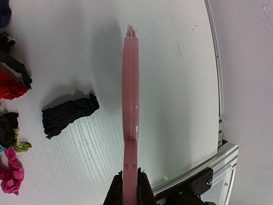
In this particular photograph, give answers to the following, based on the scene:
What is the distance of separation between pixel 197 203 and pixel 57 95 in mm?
298

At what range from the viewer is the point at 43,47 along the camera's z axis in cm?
17.4

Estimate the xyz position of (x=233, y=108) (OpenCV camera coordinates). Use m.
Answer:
(0.224, 0.015, 0.318)

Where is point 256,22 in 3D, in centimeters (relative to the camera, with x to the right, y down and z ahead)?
(21.8, -14.2, 20.5)

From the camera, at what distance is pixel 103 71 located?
0.692ft

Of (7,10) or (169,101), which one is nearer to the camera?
(7,10)

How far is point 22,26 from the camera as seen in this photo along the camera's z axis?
0.16 metres

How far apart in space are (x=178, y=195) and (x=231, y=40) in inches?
12.98

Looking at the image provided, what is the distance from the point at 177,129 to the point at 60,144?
0.641 feet

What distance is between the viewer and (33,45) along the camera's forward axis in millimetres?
168

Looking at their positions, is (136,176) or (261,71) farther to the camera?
(261,71)

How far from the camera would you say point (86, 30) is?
0.629ft

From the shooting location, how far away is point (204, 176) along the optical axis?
0.32 meters

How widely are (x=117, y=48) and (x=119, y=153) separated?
15.8 centimetres

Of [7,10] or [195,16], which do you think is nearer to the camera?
[7,10]

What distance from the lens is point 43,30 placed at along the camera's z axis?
0.555ft

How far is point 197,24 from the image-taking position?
10.15 inches
